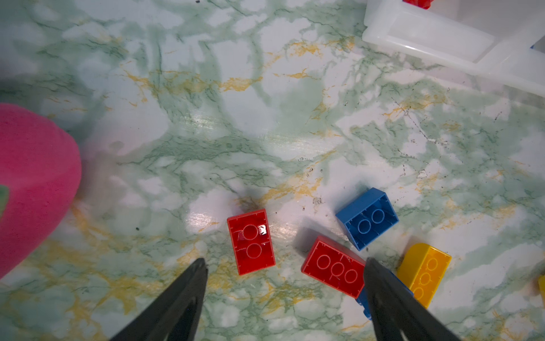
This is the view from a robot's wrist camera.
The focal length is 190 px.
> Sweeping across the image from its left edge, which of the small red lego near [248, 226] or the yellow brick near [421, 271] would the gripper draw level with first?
the small red lego
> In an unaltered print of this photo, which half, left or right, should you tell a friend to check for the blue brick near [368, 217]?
right
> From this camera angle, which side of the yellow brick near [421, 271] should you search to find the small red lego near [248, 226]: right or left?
left
